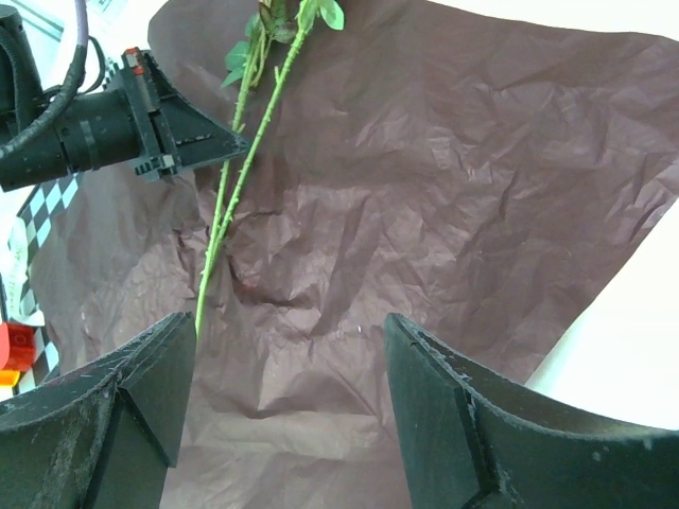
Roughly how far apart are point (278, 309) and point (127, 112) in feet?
0.63

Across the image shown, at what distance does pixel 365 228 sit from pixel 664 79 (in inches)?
7.63

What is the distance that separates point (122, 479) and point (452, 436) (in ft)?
0.21

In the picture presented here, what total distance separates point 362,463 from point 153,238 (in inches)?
11.85

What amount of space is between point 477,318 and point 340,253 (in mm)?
116

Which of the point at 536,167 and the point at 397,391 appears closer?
the point at 397,391

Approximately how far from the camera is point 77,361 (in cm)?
47.2

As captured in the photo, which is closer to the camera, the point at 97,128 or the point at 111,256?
the point at 97,128

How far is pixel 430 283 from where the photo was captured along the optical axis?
30.5 centimetres

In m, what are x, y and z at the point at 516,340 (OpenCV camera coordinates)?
(0.099, 0.049, 0.268)

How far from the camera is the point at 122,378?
8.6 cm

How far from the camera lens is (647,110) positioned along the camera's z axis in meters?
0.27

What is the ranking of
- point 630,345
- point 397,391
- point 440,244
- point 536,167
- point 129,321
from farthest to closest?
point 129,321, point 440,244, point 536,167, point 630,345, point 397,391

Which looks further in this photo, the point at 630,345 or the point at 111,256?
the point at 111,256

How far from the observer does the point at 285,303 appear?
36.9 cm

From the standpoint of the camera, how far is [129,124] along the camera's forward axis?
339 millimetres

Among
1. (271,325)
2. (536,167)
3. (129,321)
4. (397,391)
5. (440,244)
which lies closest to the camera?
(397,391)

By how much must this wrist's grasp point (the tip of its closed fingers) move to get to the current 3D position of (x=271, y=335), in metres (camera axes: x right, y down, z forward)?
(-0.039, 0.044, 0.220)

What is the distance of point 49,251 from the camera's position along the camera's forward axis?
569 mm

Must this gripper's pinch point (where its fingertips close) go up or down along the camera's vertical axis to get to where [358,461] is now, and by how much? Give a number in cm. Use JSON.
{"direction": "down", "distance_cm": 11.5}

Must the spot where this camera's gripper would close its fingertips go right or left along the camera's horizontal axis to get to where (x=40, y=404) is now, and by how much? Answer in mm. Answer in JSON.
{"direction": "left", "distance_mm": 32}

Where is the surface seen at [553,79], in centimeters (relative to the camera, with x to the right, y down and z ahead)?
(13.2, -10.9, 29.6)

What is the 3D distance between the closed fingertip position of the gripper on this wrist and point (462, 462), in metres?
0.08

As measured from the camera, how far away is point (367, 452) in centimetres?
30.1

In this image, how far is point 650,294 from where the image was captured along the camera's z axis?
25.0 centimetres

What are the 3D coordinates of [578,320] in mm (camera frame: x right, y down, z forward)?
(131, 37, 264)

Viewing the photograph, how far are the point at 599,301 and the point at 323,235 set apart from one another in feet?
0.63
